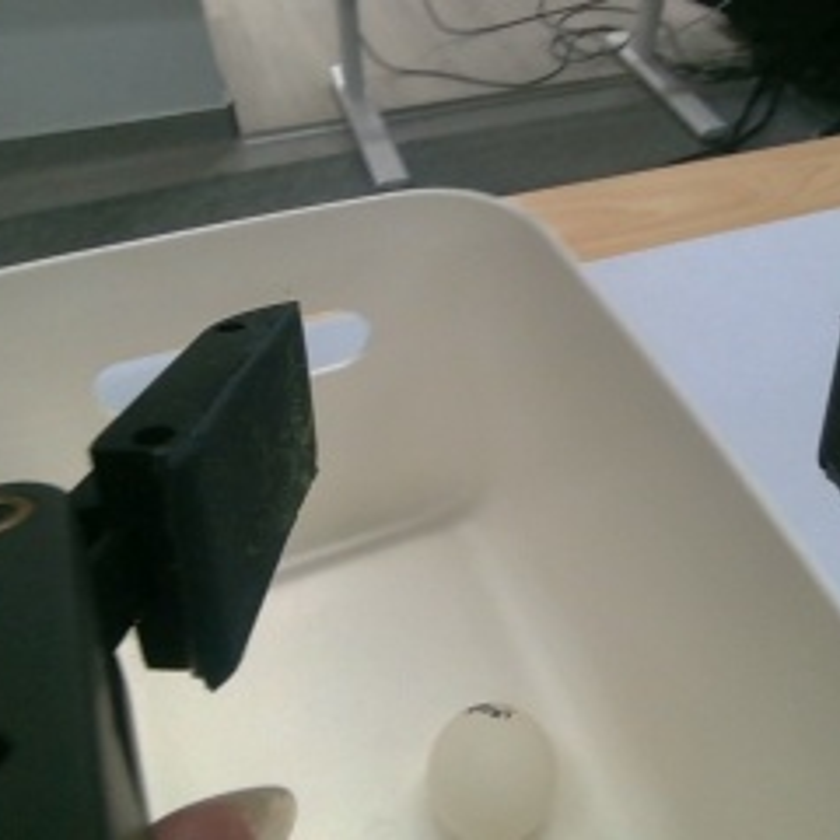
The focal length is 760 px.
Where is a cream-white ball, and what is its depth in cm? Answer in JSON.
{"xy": [491, 764], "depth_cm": 23.8}
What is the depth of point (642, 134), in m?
1.816
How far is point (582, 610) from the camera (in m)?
0.257
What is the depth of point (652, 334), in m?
0.398
